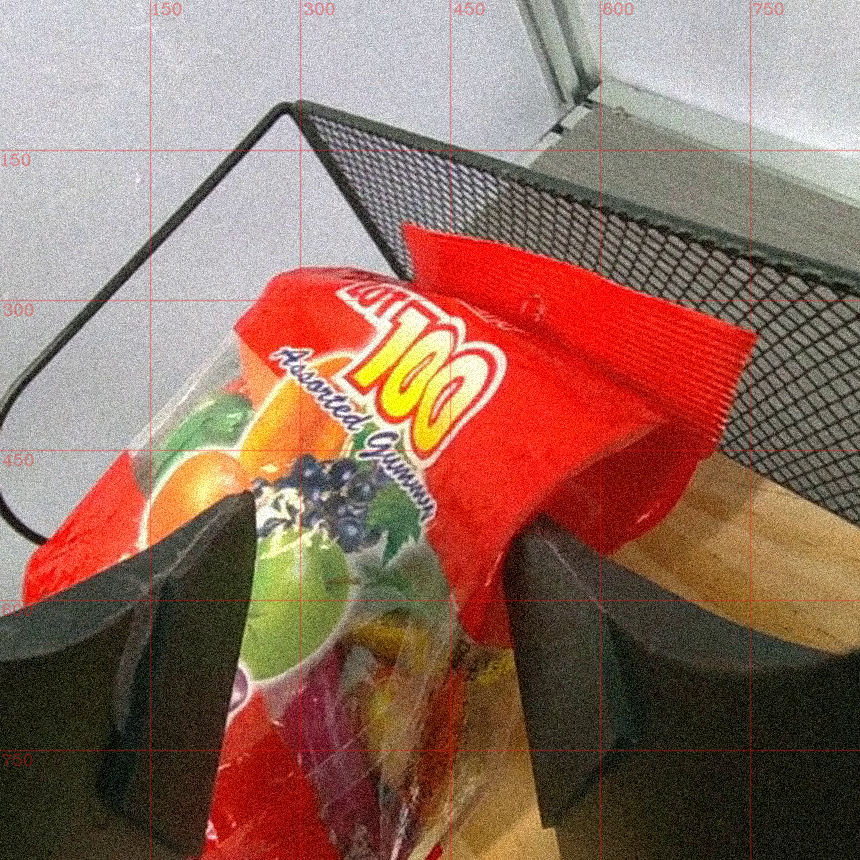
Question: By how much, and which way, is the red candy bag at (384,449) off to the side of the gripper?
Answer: About 0.002 m right, I think.

